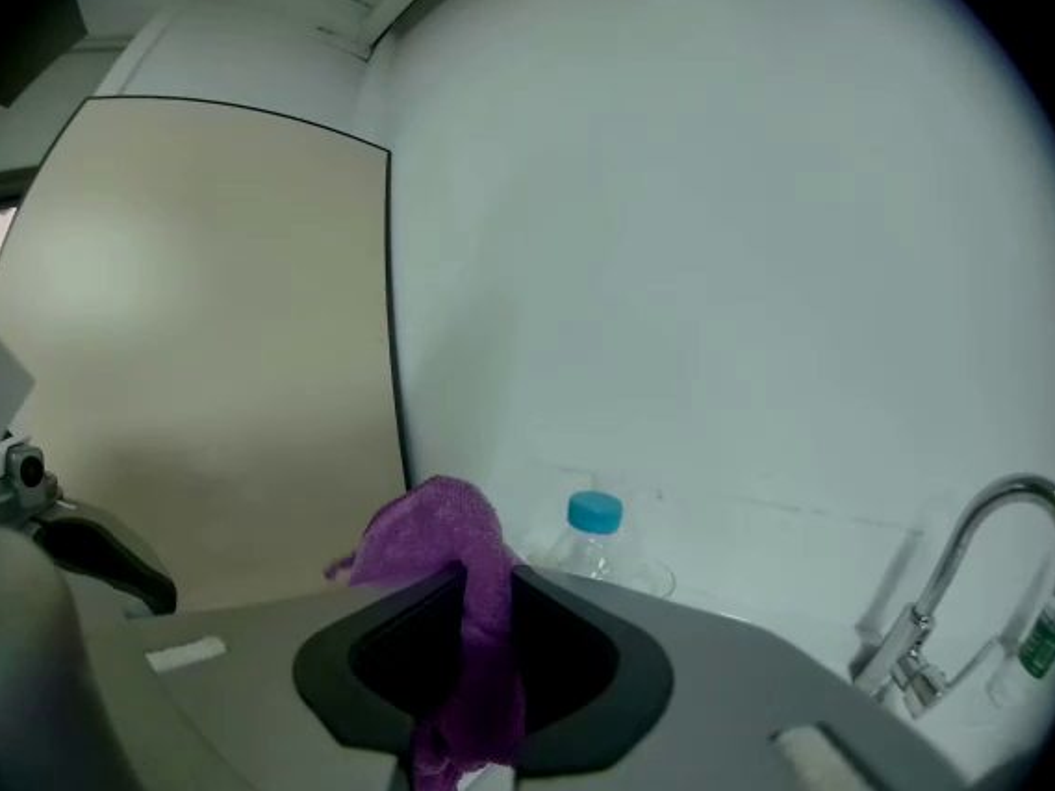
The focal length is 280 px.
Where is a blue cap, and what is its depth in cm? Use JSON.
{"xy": [596, 514], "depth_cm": 14.7}
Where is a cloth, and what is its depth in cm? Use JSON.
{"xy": [444, 523], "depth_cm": 11.0}
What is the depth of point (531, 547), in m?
0.416
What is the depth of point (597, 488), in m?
0.355
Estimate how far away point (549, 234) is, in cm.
35.0
